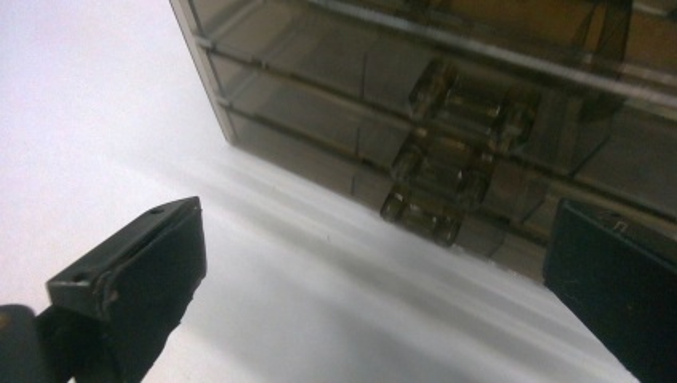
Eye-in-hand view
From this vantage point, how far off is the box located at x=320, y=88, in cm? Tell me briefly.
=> From the viewpoint of this photo, the box located at x=320, y=88 is 13.2 centimeters away.
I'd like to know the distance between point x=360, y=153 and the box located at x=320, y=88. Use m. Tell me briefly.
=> Going straight from point x=360, y=153 to the box located at x=320, y=88 covers 0.033 meters.
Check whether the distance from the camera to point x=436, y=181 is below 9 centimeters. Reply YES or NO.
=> NO
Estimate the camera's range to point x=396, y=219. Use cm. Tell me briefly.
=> Point x=396, y=219 sits 16.0 centimeters from the camera.
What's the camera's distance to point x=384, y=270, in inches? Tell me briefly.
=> The camera sees point x=384, y=270 at a depth of 6.5 inches.
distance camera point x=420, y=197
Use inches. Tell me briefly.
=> From where the picture was taken, point x=420, y=197 is about 6.0 inches away.
